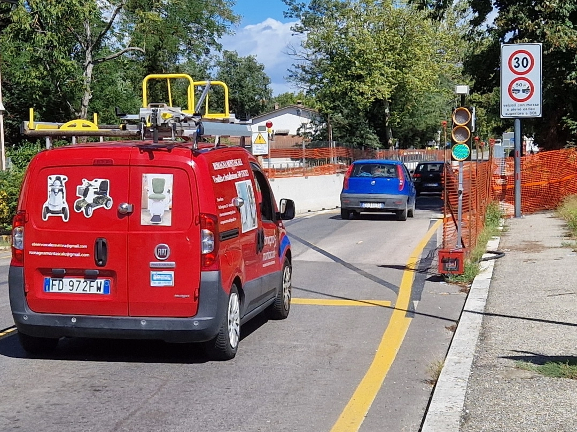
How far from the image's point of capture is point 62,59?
3024 centimetres

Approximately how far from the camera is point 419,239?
19252 millimetres

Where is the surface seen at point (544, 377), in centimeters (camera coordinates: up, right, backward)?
(-122, 193, -671)

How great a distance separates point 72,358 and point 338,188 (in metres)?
29.1

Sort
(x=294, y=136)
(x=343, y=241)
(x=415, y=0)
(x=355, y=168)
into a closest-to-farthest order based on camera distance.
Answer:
(x=343, y=241), (x=355, y=168), (x=415, y=0), (x=294, y=136)

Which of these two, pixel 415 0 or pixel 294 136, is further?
pixel 294 136

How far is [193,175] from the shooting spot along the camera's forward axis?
726 centimetres

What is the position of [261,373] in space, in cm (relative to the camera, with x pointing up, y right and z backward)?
(-131, -22, -735)

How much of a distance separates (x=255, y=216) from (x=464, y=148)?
547 centimetres

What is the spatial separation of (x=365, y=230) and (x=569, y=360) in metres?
14.8

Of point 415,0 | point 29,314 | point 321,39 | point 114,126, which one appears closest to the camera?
point 29,314

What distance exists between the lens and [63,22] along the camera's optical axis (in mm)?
29444

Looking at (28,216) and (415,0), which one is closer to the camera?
(28,216)

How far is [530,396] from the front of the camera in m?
6.18

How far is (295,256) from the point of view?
16035mm

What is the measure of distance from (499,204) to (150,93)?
3061 cm

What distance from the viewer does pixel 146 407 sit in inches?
246

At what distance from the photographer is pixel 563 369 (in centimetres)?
676

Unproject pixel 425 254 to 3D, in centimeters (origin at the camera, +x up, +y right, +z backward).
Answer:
(-70, 251, -1622)

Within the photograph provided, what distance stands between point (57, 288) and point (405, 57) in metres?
53.0

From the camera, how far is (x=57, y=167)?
7.36 metres

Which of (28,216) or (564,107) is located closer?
(28,216)

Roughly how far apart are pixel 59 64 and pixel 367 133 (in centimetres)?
3273
